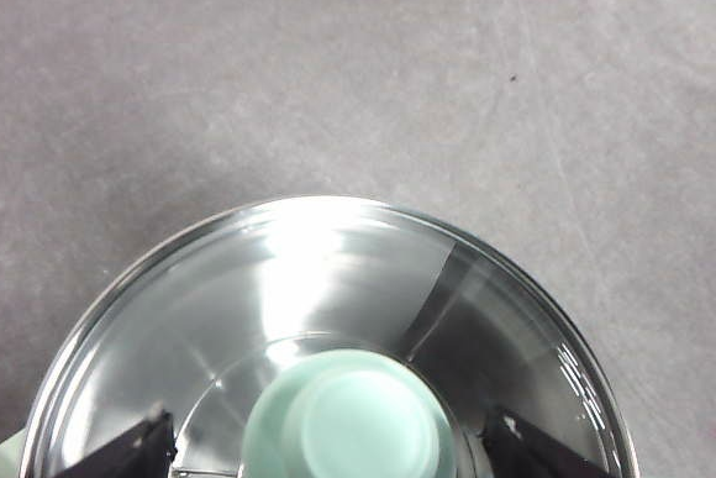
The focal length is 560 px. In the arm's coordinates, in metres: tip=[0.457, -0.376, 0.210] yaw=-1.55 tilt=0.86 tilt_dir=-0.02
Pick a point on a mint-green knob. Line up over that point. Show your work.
Mint-green knob: at (352, 450)
Where the gripper would land: (334, 425)
Offset right in the image ≈ 0.003 m
Offset up in the image ≈ -0.009 m
Image right, in the arm's axes = (cos(yaw), sin(yaw)) = (cos(-1.55), sin(-1.55)) = (0.021, -1.000)
Image up, in the arm's axes = (-sin(yaw), cos(yaw)) = (1.000, 0.021)
Move = offset right * image right + offset up * image up = 0.003 * (0.021, -1.000) + (-0.009) * (1.000, 0.021) = (-0.009, -0.003) m
New position = tip + move = (0.457, -0.376) + (-0.009, -0.003) = (0.448, -0.379) m
Length of the move = sqrt((-0.009)^2 + (-0.003)^2) = 0.009 m
Lined up already (within 0.02 m)? 0.009 < 0.02, so yes
